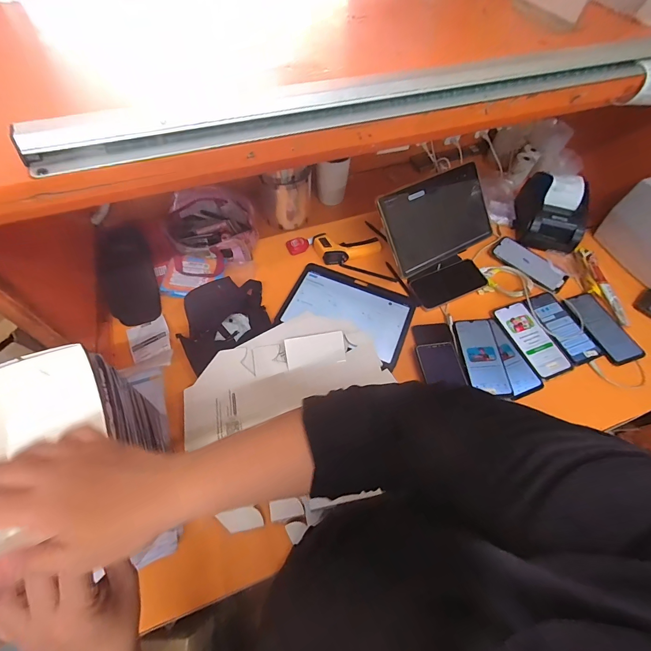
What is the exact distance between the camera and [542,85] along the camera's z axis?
429 mm

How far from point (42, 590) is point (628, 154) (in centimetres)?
116.6

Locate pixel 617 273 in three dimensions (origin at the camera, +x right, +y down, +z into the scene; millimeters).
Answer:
(726, -130, 831)

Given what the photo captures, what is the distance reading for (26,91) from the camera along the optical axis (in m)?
0.38

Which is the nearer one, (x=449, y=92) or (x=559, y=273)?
(x=449, y=92)

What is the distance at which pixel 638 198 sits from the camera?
0.74 metres

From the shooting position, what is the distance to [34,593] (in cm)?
26.2

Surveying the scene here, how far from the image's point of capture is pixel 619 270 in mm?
828

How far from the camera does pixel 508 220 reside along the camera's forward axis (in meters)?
0.84

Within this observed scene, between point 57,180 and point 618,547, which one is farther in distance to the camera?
point 57,180

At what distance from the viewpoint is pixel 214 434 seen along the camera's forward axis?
1.791 ft

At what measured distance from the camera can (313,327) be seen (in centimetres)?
65.8

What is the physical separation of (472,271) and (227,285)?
0.53 metres

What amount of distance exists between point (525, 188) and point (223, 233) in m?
0.76

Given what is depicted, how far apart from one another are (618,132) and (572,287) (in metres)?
0.36

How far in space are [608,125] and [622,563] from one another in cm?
99.6

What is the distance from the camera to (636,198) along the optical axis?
0.74 metres

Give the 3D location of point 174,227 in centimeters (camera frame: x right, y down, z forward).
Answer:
(-32.2, -21.0, 71.5)

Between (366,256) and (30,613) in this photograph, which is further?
(366,256)

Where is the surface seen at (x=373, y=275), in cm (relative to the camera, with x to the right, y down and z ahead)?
(11.0, -11.5, 76.6)

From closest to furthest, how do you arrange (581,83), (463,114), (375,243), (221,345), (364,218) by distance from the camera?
1. (463,114)
2. (581,83)
3. (221,345)
4. (375,243)
5. (364,218)

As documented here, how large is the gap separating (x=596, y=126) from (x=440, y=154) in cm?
37.1

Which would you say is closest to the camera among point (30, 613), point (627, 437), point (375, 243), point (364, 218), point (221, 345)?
point (30, 613)
